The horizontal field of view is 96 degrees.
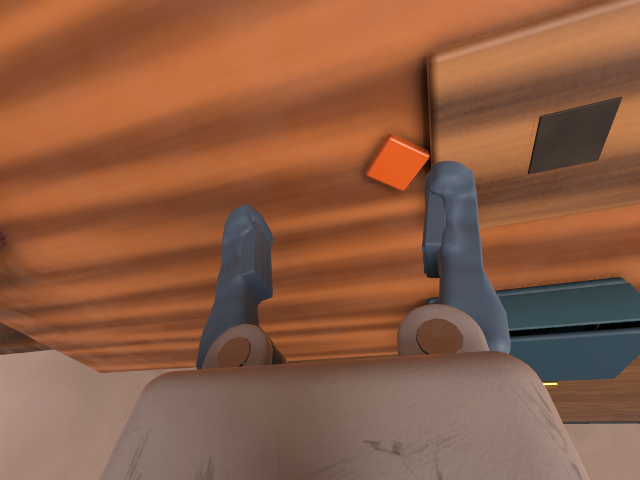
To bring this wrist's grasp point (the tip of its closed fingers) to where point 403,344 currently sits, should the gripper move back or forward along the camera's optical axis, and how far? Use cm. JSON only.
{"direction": "back", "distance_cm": 5.9}

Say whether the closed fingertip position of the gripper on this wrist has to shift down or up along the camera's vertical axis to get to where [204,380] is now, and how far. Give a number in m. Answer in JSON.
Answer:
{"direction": "down", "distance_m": 0.041}

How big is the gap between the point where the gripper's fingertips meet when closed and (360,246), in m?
0.121

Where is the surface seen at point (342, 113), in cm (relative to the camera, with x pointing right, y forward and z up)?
(1.3, 16.5, 7.3)

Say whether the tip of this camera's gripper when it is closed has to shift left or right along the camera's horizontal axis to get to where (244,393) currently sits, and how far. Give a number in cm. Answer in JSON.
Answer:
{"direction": "left", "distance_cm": 2.2}

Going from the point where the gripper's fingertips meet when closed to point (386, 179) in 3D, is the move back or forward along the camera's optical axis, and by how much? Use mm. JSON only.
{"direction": "forward", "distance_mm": 62}

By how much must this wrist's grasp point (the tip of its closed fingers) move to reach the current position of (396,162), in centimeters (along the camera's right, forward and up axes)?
(3.8, 5.3, 3.3)

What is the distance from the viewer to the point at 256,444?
0.043 metres

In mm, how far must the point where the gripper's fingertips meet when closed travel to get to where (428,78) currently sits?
83

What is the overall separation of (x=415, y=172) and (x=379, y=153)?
2.7 cm

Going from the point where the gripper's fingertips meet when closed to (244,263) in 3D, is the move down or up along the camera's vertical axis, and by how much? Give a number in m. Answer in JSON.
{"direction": "down", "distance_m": 0.023}

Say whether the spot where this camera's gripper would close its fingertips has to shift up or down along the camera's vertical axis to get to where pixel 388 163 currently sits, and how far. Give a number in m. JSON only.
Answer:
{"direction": "up", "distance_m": 0.033}

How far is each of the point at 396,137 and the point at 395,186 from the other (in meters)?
0.032

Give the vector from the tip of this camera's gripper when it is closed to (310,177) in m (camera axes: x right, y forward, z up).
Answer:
(-0.015, 0.074, 0.028)

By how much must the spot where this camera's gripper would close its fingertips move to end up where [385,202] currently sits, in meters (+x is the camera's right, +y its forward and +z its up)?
(0.038, 0.084, 0.013)

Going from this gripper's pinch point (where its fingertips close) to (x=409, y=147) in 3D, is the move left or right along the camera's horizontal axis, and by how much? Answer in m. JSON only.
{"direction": "right", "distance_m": 0.044}

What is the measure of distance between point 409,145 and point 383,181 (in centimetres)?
2.7

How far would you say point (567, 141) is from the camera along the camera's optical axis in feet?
0.508

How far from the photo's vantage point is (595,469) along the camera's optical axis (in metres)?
2.518

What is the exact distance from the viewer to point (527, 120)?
0.491 feet
